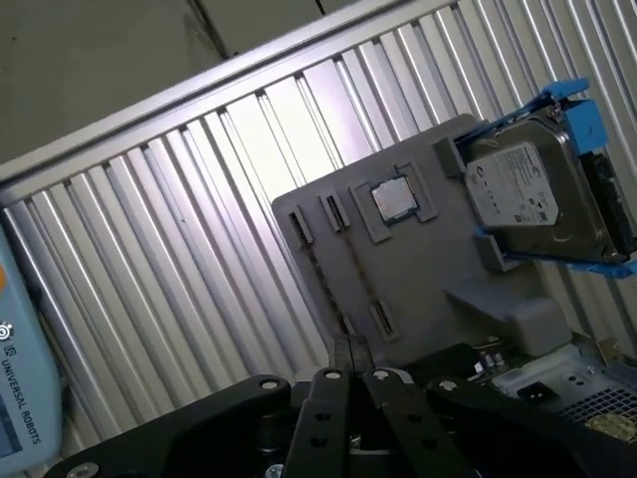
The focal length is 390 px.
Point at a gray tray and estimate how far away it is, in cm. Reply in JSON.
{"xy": [428, 270], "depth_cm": 36.5}
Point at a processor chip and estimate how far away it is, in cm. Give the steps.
Pixel: (393, 199)
Edges: (387, 181), (402, 216)
Size in the image = √((402 − 387)² + (216 − 181)²) = 38 px
Actual size ≈ 3.4 cm
Depth = focal length × actual size / size in the image = 390 × 3.4 / 38 = 34.9 cm
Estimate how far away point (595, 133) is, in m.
0.212
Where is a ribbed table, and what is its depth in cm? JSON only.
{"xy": [150, 259], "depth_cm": 36.7}
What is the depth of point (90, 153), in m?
0.357
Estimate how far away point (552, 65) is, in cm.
36.5
